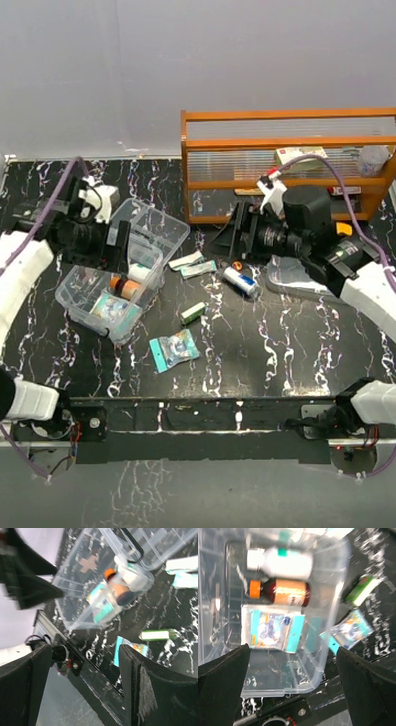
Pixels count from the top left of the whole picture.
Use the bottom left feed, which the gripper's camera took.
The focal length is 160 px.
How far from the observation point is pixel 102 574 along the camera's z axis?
19.18 inches

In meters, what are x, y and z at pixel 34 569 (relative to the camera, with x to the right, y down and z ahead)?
(-0.134, -0.118, 0.331)

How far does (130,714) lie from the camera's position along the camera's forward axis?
10.7 centimetres

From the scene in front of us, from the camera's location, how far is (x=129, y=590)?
0.381 m

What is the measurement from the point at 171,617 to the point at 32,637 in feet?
2.238

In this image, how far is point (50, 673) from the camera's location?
0.704 metres

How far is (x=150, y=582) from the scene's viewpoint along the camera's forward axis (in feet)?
1.204

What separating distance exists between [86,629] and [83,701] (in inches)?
9.47

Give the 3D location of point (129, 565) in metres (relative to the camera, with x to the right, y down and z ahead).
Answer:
(0.058, -0.117, 0.309)

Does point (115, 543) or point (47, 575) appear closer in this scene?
point (115, 543)

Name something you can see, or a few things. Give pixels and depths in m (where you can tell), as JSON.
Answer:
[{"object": "teal packet", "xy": [117, 645]}, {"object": "green box", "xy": [156, 635], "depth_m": 0.329}]

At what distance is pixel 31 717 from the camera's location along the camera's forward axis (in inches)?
3.71

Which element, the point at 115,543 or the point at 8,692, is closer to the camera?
the point at 8,692

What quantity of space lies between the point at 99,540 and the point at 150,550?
0.408 ft

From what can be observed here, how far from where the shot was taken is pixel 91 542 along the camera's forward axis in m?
0.389

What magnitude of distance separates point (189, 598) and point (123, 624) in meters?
0.165

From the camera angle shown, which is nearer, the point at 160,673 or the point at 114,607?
the point at 160,673

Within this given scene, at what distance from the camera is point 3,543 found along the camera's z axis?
0.815 ft
